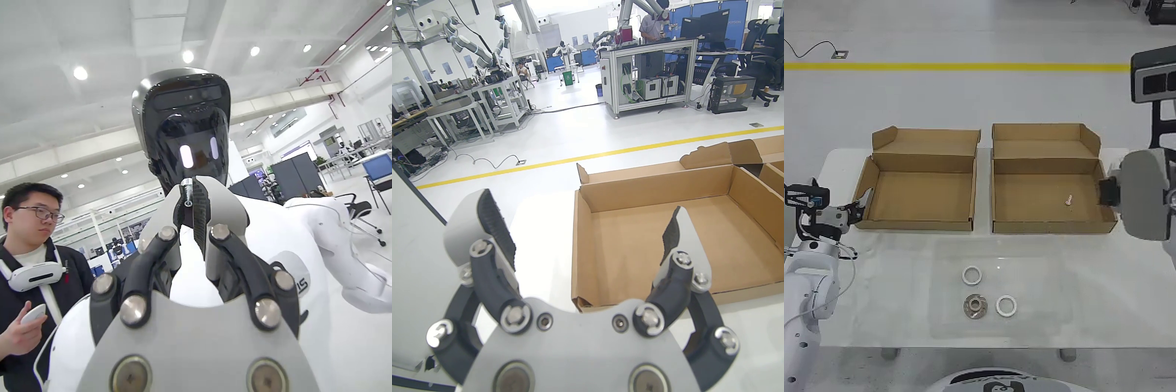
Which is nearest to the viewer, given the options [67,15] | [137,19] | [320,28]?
[67,15]

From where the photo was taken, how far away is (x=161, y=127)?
255mm

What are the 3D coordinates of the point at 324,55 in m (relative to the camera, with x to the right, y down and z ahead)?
(4.209, -4.629, 5.250)

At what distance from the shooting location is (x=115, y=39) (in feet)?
10.810

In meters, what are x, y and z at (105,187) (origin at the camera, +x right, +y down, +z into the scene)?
(-3.237, -0.290, 6.343)

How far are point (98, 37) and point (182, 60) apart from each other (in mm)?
1826

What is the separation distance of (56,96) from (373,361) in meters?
5.997

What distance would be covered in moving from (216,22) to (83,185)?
241.46 inches

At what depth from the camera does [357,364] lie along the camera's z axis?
936mm

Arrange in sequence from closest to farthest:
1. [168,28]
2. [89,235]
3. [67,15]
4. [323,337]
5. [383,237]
[323,337] → [383,237] → [67,15] → [168,28] → [89,235]

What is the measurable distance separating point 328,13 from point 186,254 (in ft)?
22.252

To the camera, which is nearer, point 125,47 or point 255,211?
point 255,211

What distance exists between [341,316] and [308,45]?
674.5 cm

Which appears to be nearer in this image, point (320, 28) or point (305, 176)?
point (305, 176)

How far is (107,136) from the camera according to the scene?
490.0 centimetres

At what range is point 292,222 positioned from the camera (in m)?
0.307

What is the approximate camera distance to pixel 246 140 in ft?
22.671

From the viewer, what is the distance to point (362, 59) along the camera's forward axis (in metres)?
4.945

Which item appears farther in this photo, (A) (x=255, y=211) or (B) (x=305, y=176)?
(B) (x=305, y=176)

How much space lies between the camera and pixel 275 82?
579.6cm

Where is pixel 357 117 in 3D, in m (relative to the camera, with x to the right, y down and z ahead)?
(5.486, -2.642, 5.500)

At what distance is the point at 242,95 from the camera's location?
592.2 centimetres

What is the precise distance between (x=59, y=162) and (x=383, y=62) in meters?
9.468
